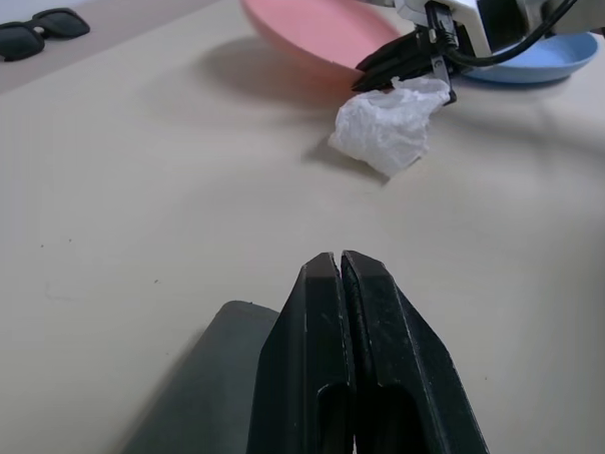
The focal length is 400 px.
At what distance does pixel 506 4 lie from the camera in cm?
26.9

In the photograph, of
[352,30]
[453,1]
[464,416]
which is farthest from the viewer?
[352,30]

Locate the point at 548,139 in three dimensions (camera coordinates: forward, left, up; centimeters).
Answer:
(33.7, -21.1, 7.5)

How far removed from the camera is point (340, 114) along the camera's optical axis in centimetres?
27.6

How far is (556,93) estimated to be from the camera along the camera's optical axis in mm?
397

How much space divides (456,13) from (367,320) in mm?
270

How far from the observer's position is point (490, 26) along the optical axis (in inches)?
10.84

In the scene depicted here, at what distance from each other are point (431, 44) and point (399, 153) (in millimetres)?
80

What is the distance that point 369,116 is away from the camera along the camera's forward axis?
0.880 feet

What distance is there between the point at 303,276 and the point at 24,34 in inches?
20.65

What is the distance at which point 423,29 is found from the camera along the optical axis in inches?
11.00

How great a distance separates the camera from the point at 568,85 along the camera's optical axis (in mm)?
410

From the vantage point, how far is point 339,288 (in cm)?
7.6

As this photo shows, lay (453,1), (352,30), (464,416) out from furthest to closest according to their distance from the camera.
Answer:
(352,30)
(453,1)
(464,416)

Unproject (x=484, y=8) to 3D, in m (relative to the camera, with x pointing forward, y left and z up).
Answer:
(0.272, -0.126, 0.152)

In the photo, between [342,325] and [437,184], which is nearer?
[342,325]

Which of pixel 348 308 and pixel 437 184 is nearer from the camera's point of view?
pixel 348 308

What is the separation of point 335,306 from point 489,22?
28.7 cm

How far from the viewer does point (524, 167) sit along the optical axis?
31.0 centimetres

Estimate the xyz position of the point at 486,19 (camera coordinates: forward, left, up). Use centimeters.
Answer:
(27.4, -12.8, 14.5)

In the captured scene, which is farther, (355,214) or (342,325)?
(355,214)

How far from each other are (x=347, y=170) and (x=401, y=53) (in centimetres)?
9.7
